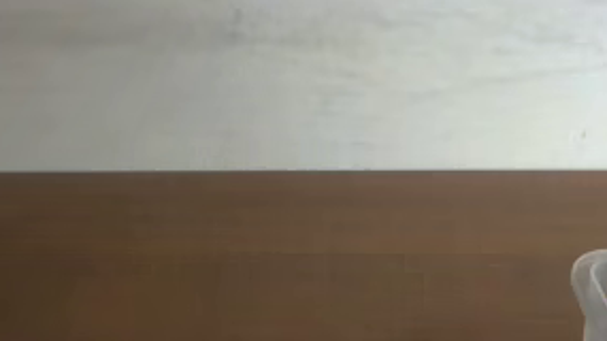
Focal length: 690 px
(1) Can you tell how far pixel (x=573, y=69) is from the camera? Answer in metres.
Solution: 0.575 metres
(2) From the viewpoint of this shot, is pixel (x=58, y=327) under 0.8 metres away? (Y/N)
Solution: Y
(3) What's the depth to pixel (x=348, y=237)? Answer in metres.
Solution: 0.524 metres
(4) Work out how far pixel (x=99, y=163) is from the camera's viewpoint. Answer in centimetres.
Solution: 68.2 centimetres
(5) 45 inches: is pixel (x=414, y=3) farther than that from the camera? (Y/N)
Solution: N
